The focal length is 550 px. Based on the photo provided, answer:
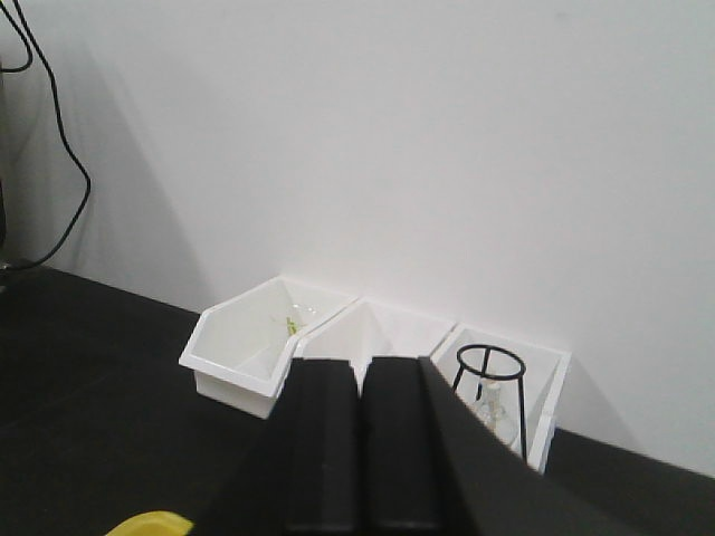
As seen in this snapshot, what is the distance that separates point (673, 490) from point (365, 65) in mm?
667

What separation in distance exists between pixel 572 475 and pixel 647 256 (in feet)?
0.923

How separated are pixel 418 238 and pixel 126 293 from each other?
24.83 inches

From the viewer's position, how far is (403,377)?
109 millimetres

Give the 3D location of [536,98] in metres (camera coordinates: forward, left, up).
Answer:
(0.690, -0.223, 0.190)

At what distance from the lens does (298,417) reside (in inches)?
3.71

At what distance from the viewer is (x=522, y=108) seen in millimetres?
700

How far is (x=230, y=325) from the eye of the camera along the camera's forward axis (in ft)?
2.669

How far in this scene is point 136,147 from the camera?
1008mm

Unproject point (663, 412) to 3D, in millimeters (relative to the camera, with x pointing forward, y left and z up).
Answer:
(704, -386, -205)

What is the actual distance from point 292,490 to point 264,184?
0.852m

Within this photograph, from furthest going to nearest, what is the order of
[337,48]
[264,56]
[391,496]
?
[264,56]
[337,48]
[391,496]

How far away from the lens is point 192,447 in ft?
2.179

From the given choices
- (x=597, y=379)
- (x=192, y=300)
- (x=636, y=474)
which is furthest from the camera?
(x=192, y=300)

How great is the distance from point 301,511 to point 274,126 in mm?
840

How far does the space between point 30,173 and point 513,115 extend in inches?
39.04

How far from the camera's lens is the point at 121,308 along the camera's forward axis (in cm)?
102.9

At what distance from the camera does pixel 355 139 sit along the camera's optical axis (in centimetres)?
81.1

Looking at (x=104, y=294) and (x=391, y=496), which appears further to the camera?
(x=104, y=294)

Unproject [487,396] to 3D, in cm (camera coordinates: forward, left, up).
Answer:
(66.4, -15.6, -17.6)

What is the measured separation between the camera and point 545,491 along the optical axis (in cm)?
7.4

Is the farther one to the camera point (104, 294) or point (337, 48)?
point (104, 294)

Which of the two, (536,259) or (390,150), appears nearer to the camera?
(536,259)
